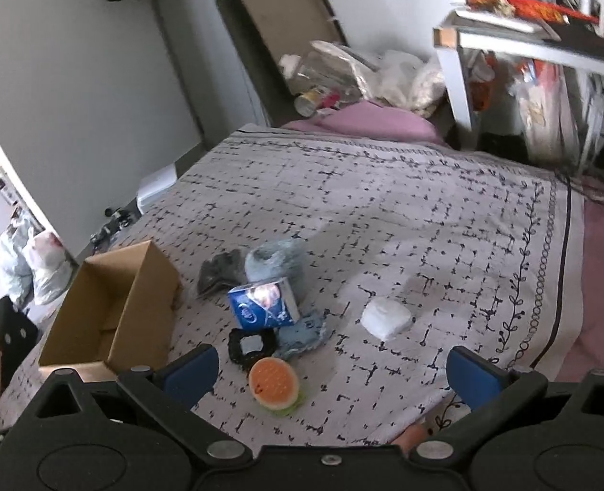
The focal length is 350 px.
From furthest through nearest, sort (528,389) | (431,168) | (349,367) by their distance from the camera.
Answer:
(431,168) > (349,367) > (528,389)

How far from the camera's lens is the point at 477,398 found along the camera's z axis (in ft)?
0.302

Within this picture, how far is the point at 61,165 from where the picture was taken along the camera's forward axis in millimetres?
1204

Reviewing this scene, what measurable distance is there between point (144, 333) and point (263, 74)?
2.271 feet

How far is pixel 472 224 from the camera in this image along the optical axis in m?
0.446

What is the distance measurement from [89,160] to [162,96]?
46.4 cm

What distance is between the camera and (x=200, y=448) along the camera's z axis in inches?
2.17

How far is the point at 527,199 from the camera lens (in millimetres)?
453

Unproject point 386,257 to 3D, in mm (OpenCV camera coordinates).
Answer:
(105, 14, 435)

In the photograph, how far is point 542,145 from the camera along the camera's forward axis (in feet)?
2.298

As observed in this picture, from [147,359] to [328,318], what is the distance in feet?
0.721

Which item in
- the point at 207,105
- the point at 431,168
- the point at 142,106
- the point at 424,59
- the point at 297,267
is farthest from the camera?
the point at 207,105

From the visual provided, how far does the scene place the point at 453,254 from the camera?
1.351 feet

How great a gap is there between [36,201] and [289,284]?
1332 mm

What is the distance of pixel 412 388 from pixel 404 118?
548 millimetres

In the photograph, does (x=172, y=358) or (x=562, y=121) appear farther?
(x=562, y=121)

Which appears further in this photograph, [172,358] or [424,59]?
[424,59]

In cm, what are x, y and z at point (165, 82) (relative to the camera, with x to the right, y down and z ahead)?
(-66.3, -77.8, 150.0)

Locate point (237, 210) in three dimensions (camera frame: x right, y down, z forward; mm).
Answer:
(-111, -60, 604)

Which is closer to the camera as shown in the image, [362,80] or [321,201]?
[321,201]

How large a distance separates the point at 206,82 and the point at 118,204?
68.3cm

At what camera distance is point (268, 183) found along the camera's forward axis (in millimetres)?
629

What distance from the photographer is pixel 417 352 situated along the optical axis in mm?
344
